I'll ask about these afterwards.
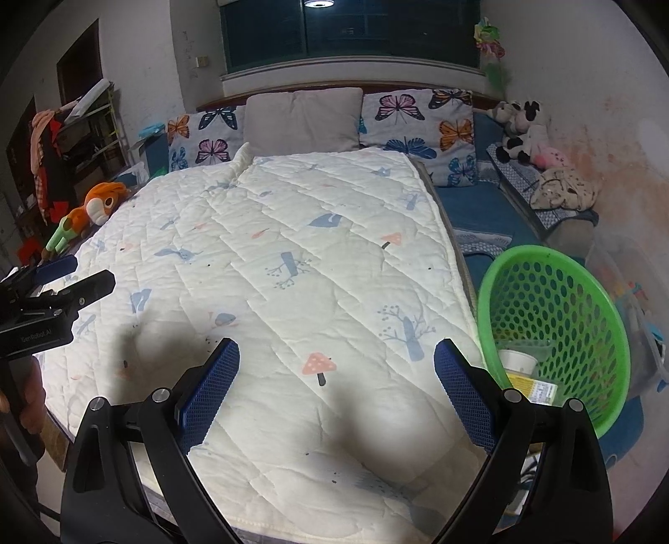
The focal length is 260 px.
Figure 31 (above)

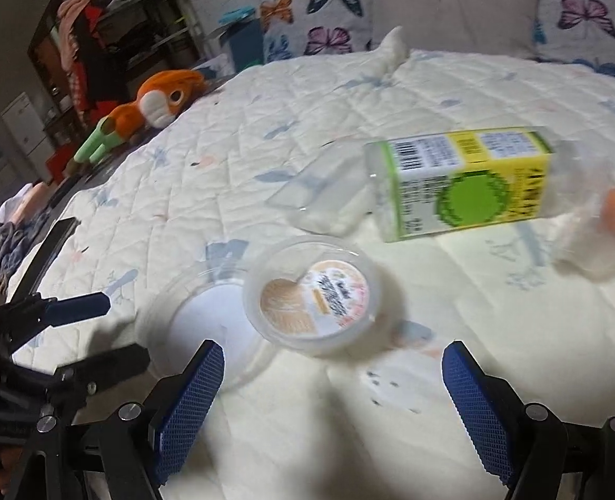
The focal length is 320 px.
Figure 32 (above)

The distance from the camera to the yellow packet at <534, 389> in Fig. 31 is 23.7 cm.
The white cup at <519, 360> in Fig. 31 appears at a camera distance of 30.6 cm.
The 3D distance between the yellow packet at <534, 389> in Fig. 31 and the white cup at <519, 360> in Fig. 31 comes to 7.4 cm.
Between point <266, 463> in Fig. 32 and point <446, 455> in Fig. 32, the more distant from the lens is point <266, 463> in Fig. 32.
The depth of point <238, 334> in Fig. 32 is 19.5 cm.
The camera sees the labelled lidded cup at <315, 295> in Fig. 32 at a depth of 16.1 cm.
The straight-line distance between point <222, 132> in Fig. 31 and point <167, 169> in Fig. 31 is 51.5 cm.
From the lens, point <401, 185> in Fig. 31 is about 43.2 cm away.
